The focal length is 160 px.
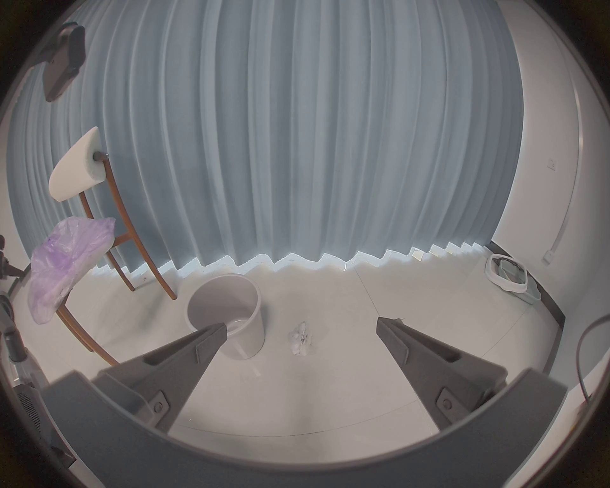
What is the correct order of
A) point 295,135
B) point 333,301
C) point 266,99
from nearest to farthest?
1. point 266,99
2. point 295,135
3. point 333,301

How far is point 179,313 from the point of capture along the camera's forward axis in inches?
23.94

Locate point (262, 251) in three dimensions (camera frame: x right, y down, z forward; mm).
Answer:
(-235, 30, 923)

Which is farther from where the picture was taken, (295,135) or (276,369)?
(295,135)

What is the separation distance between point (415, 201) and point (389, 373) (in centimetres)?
81.7

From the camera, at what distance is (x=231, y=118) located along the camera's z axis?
508 mm

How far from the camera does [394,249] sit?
0.95m

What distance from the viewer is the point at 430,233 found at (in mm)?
872

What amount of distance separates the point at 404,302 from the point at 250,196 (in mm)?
887

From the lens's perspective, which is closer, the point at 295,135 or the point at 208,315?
the point at 208,315

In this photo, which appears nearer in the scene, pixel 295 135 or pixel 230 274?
pixel 230 274

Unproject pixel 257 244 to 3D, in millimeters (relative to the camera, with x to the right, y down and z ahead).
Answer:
(-258, -8, 894)

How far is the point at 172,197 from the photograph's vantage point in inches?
25.89

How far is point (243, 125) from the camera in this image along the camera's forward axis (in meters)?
0.56

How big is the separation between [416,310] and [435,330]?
0.430 ft

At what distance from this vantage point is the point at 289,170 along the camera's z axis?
69.1 centimetres

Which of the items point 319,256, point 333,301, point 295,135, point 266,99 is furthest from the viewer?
point 319,256

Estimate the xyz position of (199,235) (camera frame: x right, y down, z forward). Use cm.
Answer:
(-51.9, -5.0, 74.1)

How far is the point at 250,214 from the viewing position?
778mm

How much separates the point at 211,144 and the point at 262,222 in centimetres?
42.5

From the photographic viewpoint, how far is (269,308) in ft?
2.23

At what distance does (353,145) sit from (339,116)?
0.435 ft

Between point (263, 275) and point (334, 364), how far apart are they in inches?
21.43
